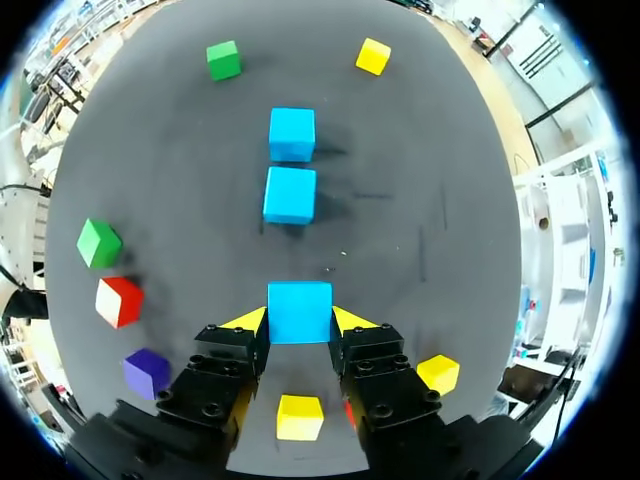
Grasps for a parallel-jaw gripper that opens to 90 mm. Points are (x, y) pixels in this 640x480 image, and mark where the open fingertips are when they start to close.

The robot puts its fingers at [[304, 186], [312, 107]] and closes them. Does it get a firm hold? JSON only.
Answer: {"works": false, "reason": "blocked"}

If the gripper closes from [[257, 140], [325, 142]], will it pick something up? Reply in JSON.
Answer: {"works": true}

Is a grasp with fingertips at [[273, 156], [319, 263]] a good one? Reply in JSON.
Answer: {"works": false, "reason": "blocked"}

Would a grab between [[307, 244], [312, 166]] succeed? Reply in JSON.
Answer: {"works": true}

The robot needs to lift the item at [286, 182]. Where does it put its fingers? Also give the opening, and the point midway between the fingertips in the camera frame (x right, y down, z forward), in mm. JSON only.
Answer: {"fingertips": [[252, 200], [327, 204]], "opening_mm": 52, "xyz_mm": [-11, -21, 146]}

